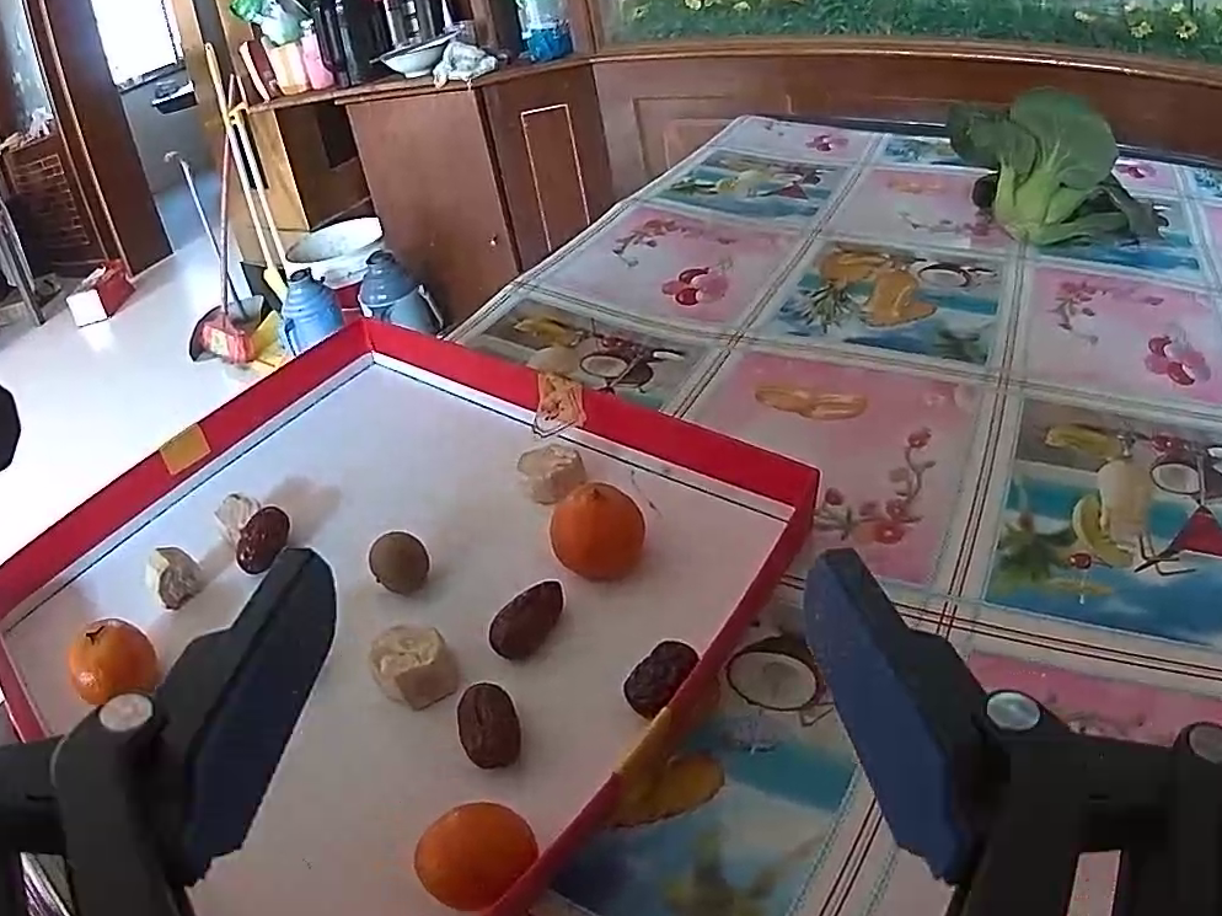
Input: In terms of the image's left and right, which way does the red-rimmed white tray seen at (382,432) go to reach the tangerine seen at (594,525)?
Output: right
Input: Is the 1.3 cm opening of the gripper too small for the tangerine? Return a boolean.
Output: True
